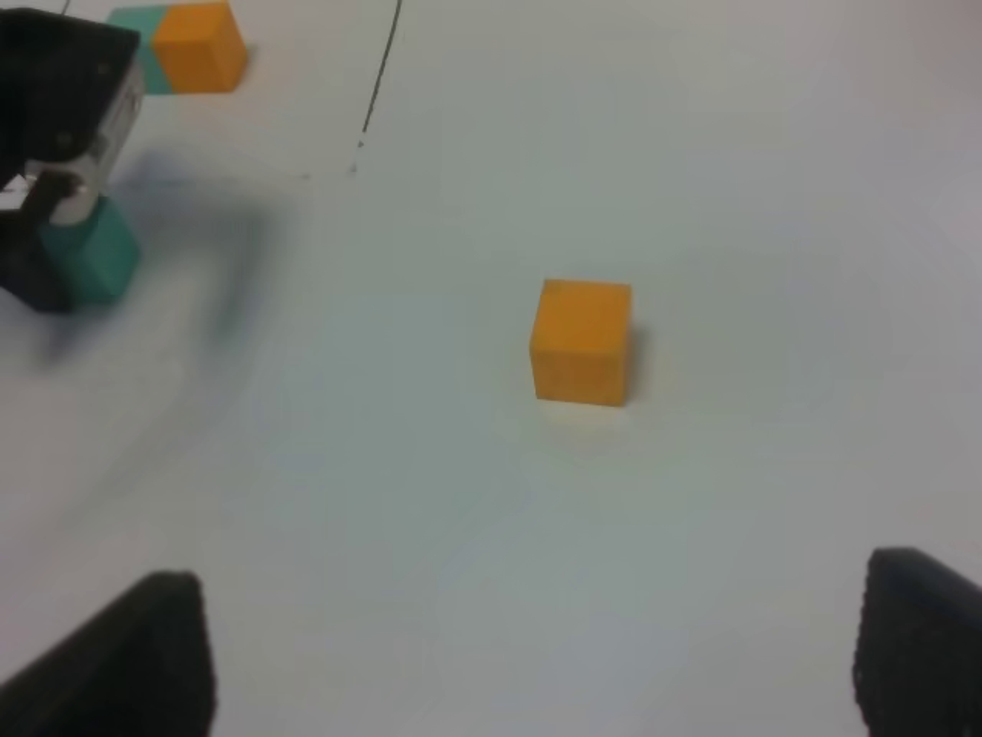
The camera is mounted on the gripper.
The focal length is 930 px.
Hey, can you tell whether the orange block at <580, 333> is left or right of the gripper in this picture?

Right

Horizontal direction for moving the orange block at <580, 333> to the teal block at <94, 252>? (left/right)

Left

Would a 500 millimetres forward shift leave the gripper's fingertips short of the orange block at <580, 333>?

No

